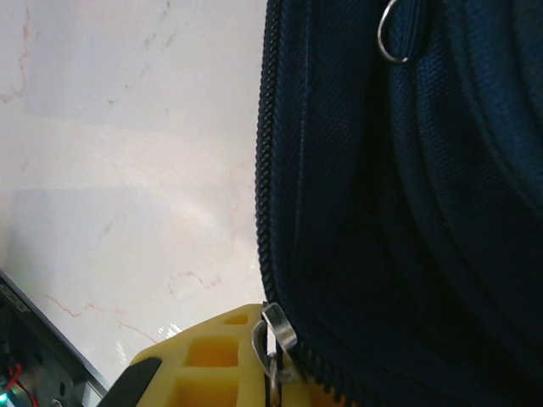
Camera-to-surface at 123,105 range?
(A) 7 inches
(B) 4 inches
(A) 7 inches
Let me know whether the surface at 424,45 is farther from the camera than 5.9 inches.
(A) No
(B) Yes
(A) No
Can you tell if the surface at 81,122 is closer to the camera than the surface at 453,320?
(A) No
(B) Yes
(A) No
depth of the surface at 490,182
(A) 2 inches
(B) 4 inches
(B) 4 inches
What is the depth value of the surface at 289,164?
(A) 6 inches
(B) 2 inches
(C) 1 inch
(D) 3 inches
(D) 3 inches
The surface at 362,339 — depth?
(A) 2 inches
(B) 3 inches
(B) 3 inches
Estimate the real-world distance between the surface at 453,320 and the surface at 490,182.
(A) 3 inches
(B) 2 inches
(B) 2 inches
